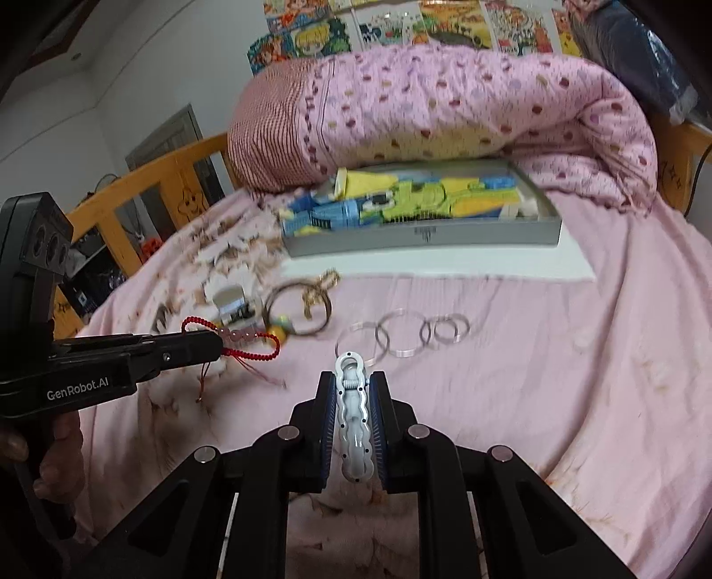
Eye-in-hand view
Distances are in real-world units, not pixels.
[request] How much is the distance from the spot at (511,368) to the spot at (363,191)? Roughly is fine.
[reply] 416 mm.
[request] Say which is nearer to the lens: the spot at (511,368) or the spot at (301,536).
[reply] The spot at (301,536).
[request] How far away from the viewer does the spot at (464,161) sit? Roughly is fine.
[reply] 418 mm.
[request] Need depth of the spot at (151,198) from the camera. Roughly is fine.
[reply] 1588 mm.
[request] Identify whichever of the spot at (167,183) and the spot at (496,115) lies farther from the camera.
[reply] The spot at (167,183).
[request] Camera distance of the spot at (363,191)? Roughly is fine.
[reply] 476 mm.
